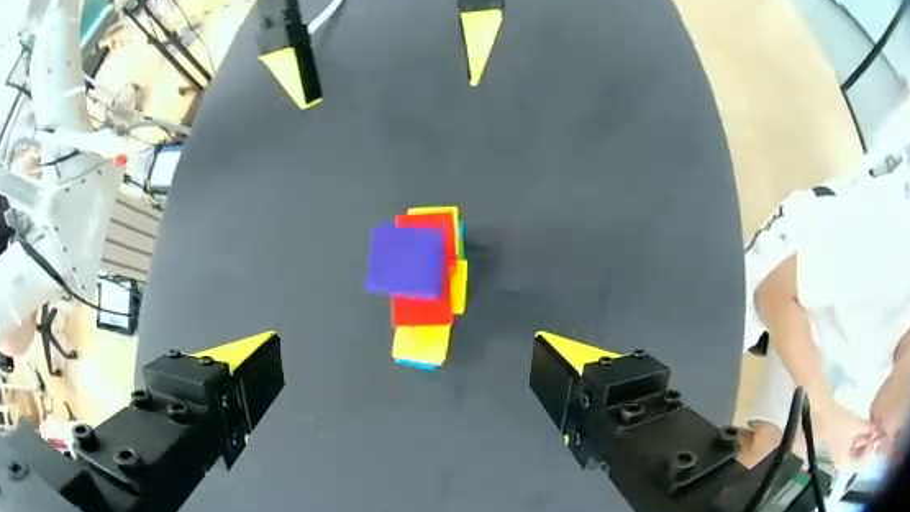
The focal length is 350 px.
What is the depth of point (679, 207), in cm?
27.2
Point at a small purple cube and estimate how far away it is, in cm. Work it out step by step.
Position in the image: (405, 256)
Edges: (368, 256), (443, 266)
Apparent size = √((443 − 368)² + (266 − 256)²) = 76 px
True size ≈ 3.3 cm
Distance from the camera = focal length × true size ÷ apparent size = 350 × 3.3 ÷ 76 = 15.2 cm
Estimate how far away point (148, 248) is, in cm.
58.0
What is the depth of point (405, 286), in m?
0.150
